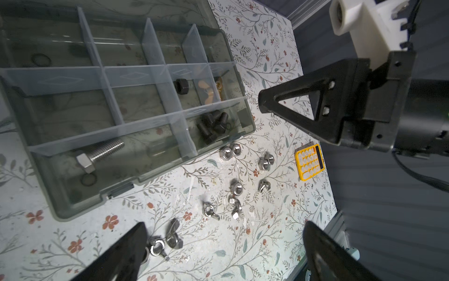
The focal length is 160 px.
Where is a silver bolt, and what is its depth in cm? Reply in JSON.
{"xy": [99, 156], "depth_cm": 19.1}
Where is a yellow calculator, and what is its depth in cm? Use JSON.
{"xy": [310, 161], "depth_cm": 50.3}
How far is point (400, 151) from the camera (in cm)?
13.9
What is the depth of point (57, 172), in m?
0.180
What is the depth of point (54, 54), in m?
0.193
